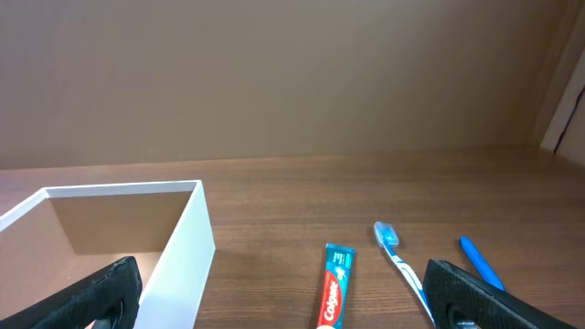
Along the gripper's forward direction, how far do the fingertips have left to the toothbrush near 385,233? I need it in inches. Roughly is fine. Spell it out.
nine inches

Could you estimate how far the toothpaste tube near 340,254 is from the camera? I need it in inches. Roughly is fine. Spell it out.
fourteen inches

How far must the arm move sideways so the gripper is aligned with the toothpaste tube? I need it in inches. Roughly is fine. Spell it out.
right by two inches

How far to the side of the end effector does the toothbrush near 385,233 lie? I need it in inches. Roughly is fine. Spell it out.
right by five inches

